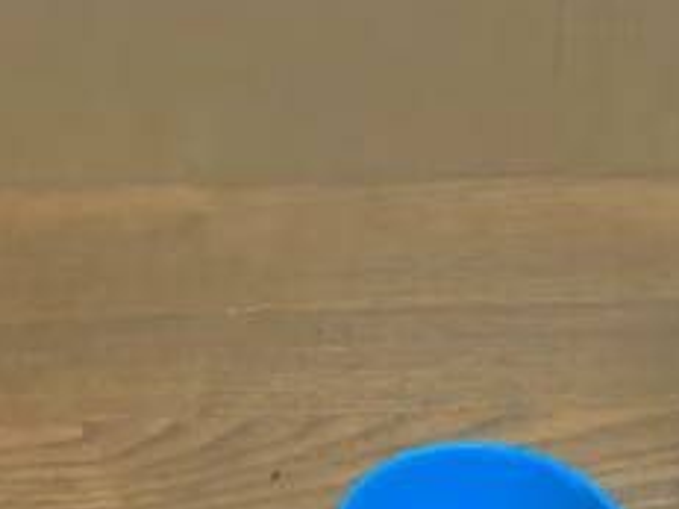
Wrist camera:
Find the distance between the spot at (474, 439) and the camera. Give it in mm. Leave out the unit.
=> 383
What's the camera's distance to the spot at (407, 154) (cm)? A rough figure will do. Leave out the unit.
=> 62
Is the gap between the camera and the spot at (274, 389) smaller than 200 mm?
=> no
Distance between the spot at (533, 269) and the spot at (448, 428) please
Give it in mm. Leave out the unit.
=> 150
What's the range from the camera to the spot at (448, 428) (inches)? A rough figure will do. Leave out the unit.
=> 15
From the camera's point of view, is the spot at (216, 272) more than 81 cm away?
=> no
